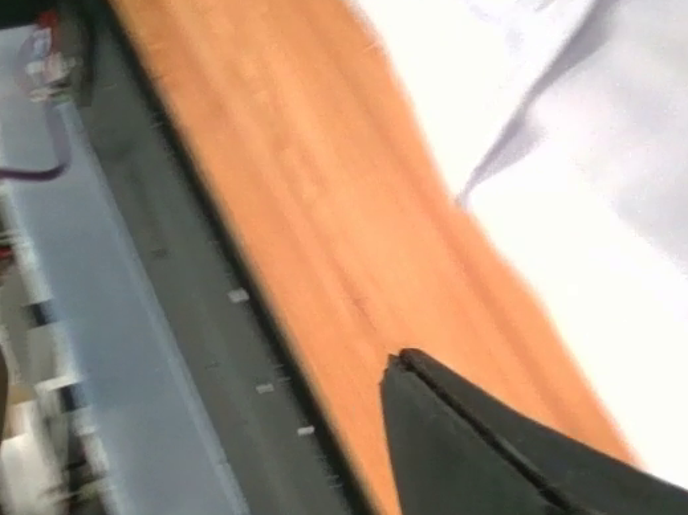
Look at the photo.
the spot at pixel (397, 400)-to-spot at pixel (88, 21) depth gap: 36.2 centimetres.
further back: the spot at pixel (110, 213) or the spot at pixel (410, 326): The spot at pixel (110, 213).
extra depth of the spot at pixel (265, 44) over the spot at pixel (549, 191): 10.7 centimetres.
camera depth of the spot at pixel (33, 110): 71.8 centimetres.
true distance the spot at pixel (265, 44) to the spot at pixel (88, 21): 23.2 centimetres.
